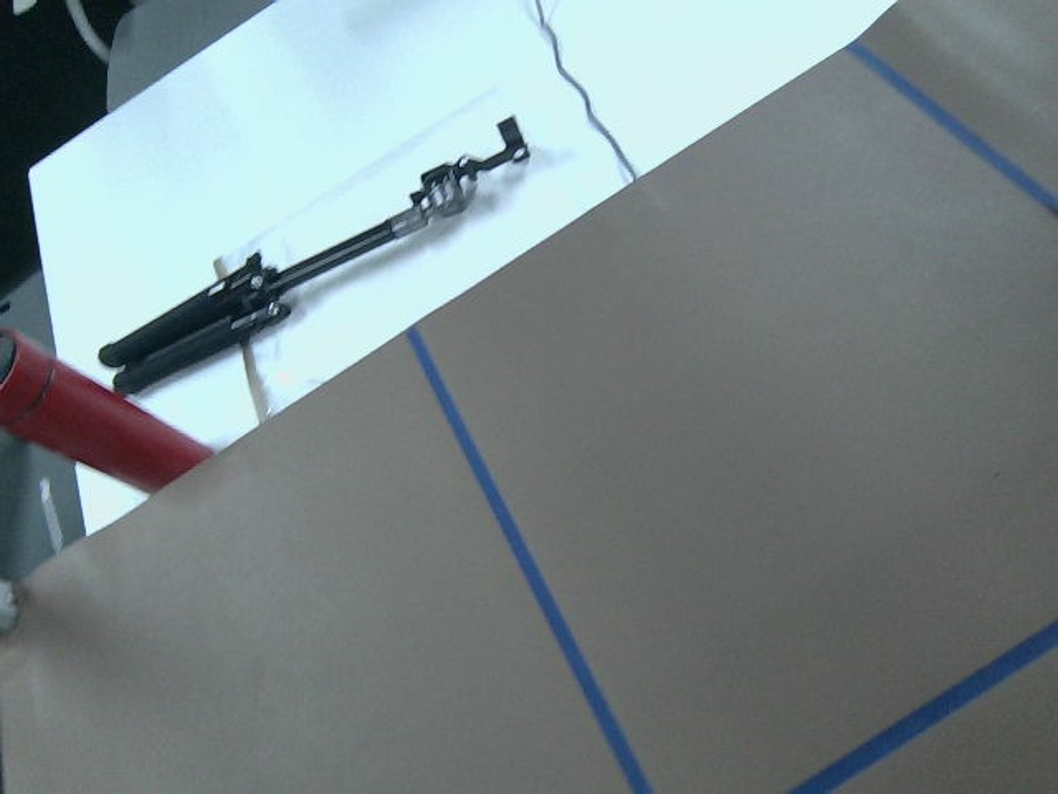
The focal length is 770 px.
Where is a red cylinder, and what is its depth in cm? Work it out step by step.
Pixel: (83, 430)
Endpoints: (65, 458), (108, 388)
Size in the image = sqrt((108 - 65)^2 + (458 - 388)^2) = 82 px
Physical size: about 6.3 cm
Distance = focal length * physical size / size in the image = 770 * 6.3 / 82 = 59.2 cm
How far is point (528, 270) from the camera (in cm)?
60.0
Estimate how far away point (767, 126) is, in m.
0.59
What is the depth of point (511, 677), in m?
0.47
